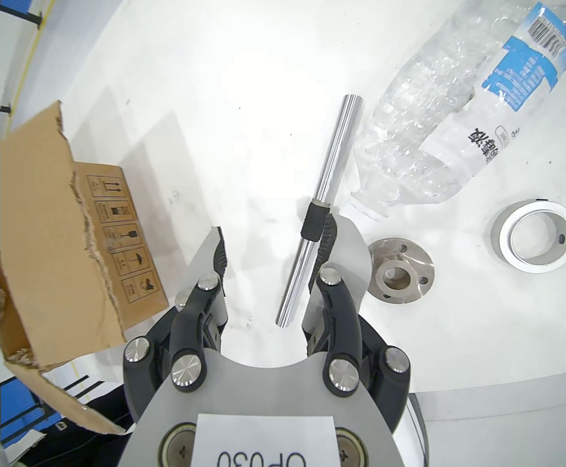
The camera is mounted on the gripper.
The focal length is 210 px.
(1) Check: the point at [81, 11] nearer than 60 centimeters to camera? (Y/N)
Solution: N
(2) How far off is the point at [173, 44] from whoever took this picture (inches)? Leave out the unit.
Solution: 9.9
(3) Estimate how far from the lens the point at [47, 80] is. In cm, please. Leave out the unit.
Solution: 165.9
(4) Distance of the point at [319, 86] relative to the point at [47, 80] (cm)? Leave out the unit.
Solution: 271.1
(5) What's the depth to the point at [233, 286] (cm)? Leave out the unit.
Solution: 26.6
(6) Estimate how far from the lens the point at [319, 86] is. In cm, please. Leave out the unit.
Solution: 18.8
